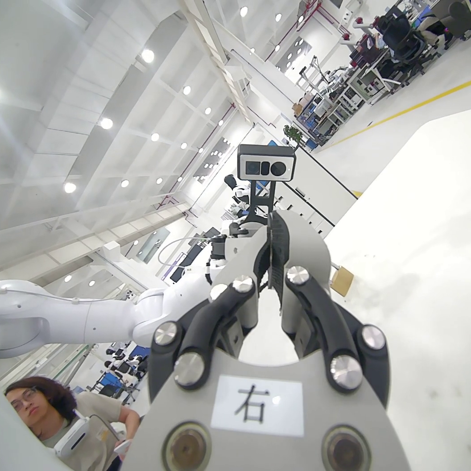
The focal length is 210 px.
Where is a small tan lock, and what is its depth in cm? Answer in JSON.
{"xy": [341, 282], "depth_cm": 38.2}
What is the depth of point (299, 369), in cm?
6.5
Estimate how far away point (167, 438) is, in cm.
5.0
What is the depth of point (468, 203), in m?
0.268
